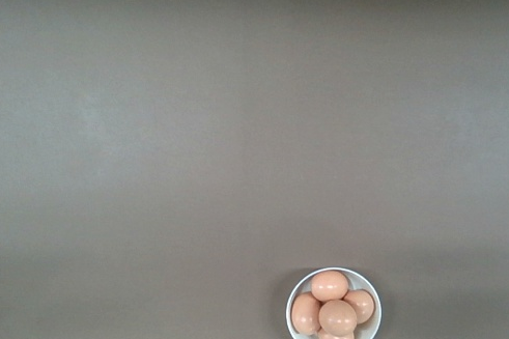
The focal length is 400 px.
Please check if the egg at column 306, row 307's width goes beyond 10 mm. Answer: Yep.
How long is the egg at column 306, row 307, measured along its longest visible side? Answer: Approximately 51 mm.
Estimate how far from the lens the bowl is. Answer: Approximately 513 mm.
